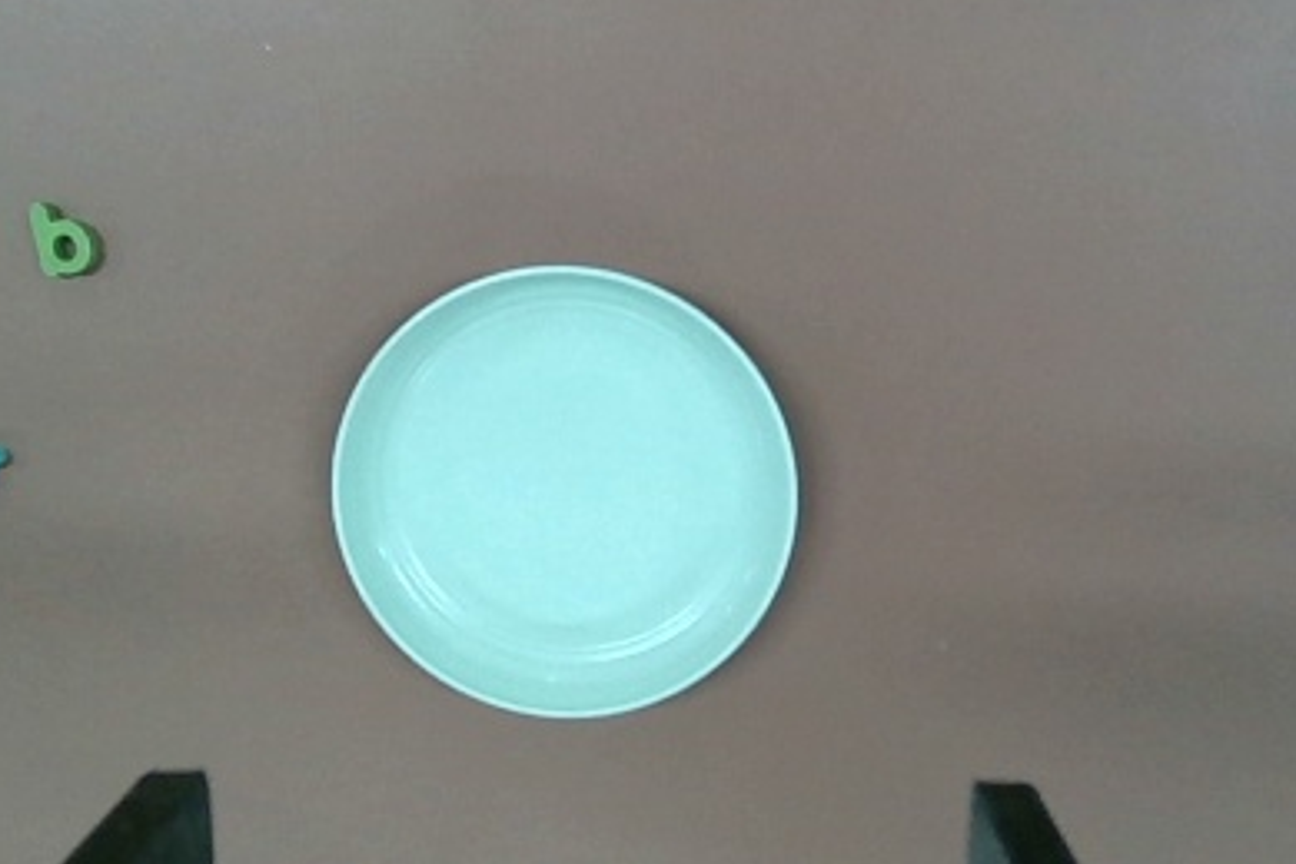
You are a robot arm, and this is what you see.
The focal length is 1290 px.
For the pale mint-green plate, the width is 20.0 cm.
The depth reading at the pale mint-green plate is 56.7 cm.
